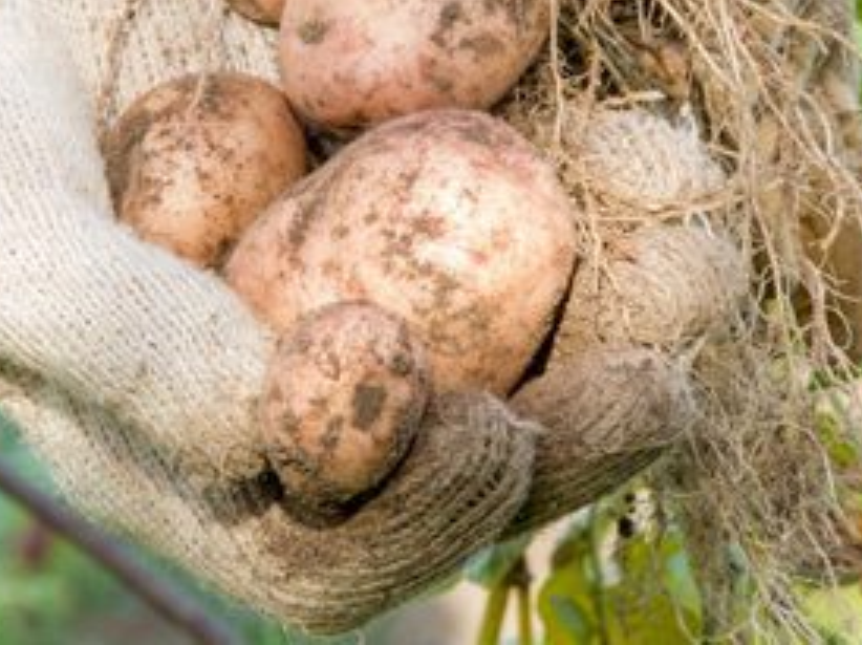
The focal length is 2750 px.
Give the depth of the point at (781, 369) relative to the camera. -> Roughly 21.0 inches.
Work out how far the potato located at (423, 243) is from the camera's viewpoint. -> I'd estimate 19.7 inches.
Can you measure the potato located at (423, 243) to the point at (158, 398)? -> Roughly 2.2 inches in a straight line.
Let me know the depth of the white knitted glove located at (23, 215). -> Around 20.1 inches.
What distance is the point at (158, 398) from the camera at? -> It's 19.2 inches away.
